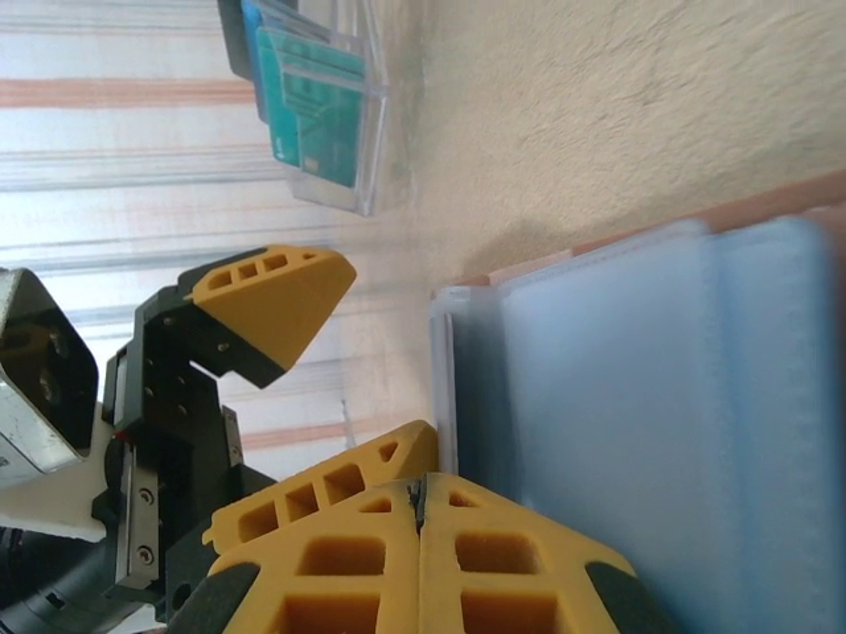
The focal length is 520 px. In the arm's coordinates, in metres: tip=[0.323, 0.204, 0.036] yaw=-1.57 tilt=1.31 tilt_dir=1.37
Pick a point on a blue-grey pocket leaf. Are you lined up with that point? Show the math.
Blue-grey pocket leaf: pixel (635, 396)
Where the gripper would land if it went straight down: (569, 477)
Gap right in the picture ~ 0.019 m
Gap up in the picture ~ 0.025 m
Picture right, in the arm's axes = (cos(yaw), sin(yaw)) = (cos(-1.57), sin(-1.57)) = (0.001, -1.000)
Picture up, in the arm's axes = (-sin(yaw), cos(yaw)) = (1.000, 0.001)
Move = gap right * picture right + gap up * picture up = 0.019 * (0.001, -1.000) + 0.025 * (1.000, 0.001) = (0.025, -0.019) m
New position = tip + move = (0.323, 0.204) + (0.025, -0.019) = (0.348, 0.185) m
Distance to move = sqrt(0.025**2 + (-0.019)**2) = 0.031 m
Lined up (within 0.02 m)? 0.031 >= 0.02, so no
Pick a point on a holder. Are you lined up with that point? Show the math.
Holder: pixel (317, 119)
Where the gripper would land if it went straight down: (569, 477)
Gap right in the picture ~ -0.223 m
Gap up in the picture ~ 0.083 m
Picture right, in the arm's axes = (cos(yaw), sin(yaw)) = (cos(-1.57), sin(-1.57)) = (0.001, -1.000)
Picture up, in the arm's axes = (-sin(yaw), cos(yaw)) = (1.000, 0.001)
Move = gap right * picture right + gap up * picture up = -0.223 * (0.001, -1.000) + 0.083 * (1.000, 0.001) = (0.083, 0.223) m
New position = tip + move = (0.323, 0.204) + (0.083, 0.223) = (0.406, 0.427) m
Distance to move = sqrt(0.083**2 + 0.223**2) = 0.238 m
Lined up (within 0.02 m)? 0.238 >= 0.02, so no
